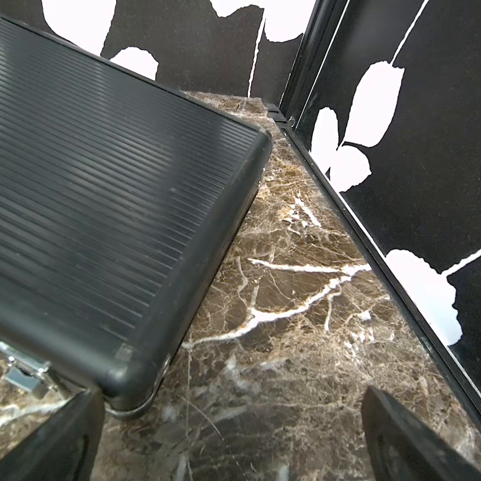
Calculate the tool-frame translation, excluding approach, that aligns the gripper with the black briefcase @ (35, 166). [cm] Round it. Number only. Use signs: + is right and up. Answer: (-10, 6)
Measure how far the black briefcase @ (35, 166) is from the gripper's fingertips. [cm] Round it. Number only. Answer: 14
